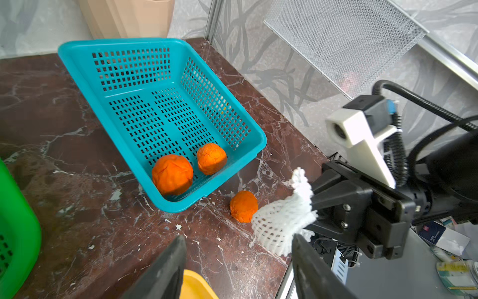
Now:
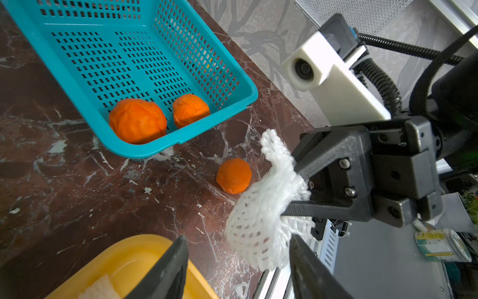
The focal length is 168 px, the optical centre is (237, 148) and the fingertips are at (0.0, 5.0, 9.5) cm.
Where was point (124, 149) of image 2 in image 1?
[165, 205]
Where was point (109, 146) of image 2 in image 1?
[153, 201]
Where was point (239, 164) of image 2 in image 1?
[251, 197]
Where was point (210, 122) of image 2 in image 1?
[228, 175]
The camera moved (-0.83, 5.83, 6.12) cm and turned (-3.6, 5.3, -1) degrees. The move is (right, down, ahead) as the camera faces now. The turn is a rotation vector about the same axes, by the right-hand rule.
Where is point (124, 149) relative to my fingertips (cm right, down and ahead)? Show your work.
In image 1: (165, 205)
Lens distortion: small, but non-square pixels can throw off triangulation
Depth by eye ≈ 16.3 cm
Right of the camera ≈ -11.1 cm
Down from the camera ≈ 0.0 cm
From the fingertips = (right, down, depth) − fingertips = (-11.1, 0.0, 16.3) − (0.0, 5.0, 9.5) = (-11.1, -5.0, 6.8) cm
Would closing now pinch that exact spot? no
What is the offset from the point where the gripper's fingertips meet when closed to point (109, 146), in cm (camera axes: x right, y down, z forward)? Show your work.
In image 1: (153, 201)
Lens distortion: small, but non-square pixels can throw off triangulation
Depth by eye ≈ 15.7 cm
Right of the camera = (x − centre x) × depth / focal length = (109 − 237) × 15.7 / 168 = -12.0 cm
Down from the camera = (y − centre y) × depth / focal length = (146 − 148) × 15.7 / 168 = -0.2 cm
From the fingertips = (right, down, depth) − fingertips = (-12.0, -0.2, 15.7) − (0.0, 5.0, 9.5) = (-12.0, -5.2, 6.2) cm
Would closing now pinch that exact spot? no
